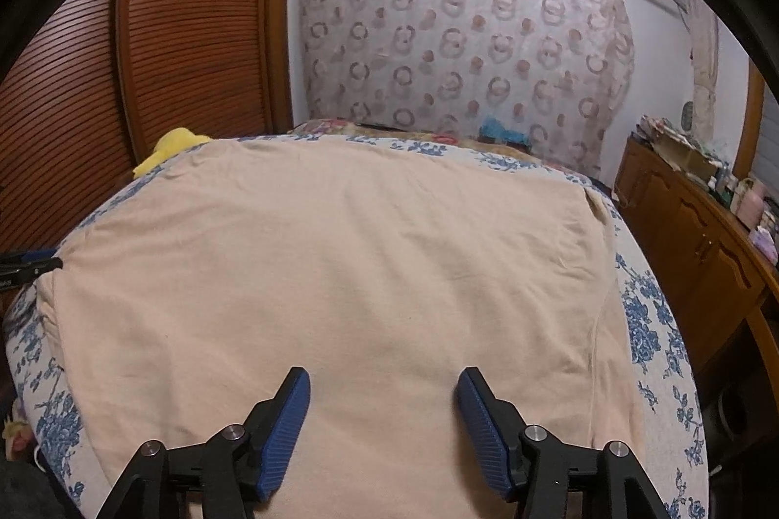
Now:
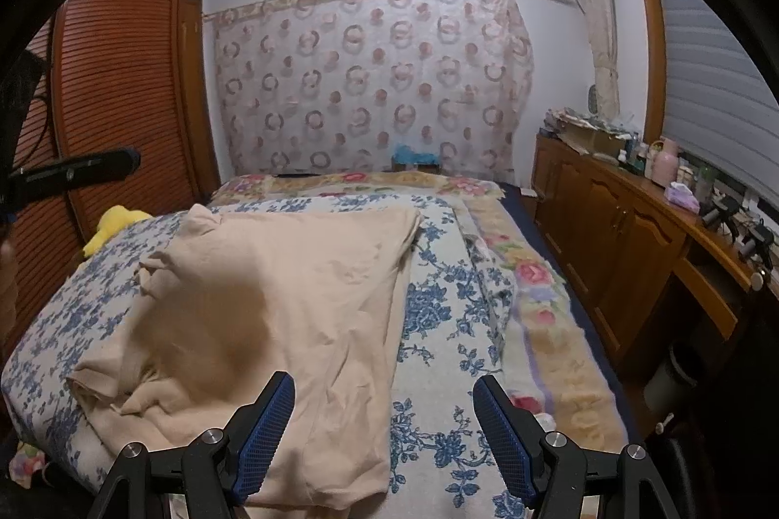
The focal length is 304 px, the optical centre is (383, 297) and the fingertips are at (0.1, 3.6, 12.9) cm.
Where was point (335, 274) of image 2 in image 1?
[534, 254]
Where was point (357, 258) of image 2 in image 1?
[554, 237]
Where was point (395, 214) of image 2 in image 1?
[573, 190]
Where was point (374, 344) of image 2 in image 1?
[631, 384]
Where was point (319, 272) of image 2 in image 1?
[511, 245]
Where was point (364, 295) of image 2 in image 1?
[599, 301]
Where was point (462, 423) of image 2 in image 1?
[680, 490]
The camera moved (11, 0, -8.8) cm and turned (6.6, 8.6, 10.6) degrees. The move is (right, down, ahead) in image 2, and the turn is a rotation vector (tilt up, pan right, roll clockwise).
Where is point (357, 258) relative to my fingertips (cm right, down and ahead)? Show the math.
Match in image 1: (554, 237)
Lens distortion: too large to triangulate
Depth ≈ 29.6 cm
Right of the camera = (x − centre x) × depth ÷ focal length = (357 − 383) × 29.6 ÷ 304 = -2.5 cm
Down from the camera = (y − centre y) × depth ÷ focal length = (258 − 297) × 29.6 ÷ 304 = -3.8 cm
From the fingertips = (right, down, depth) − fingertips = (-2.5, -3.8, 29.6) − (0.1, 3.6, 12.9) = (-2.6, -7.4, 16.7) cm
Between the fingers? no
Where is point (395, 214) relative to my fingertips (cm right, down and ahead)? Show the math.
Match in image 1: (573, 190)
Lens distortion: too large to triangulate
Depth ≈ 35.9 cm
Right of the camera ≈ 1.5 cm
Down from the camera ≈ -10.1 cm
From the fingertips = (right, down, depth) − fingertips = (1.5, -10.1, 35.9) − (0.1, 3.6, 12.9) = (1.4, -13.7, 23.0) cm
Between the fingers? no
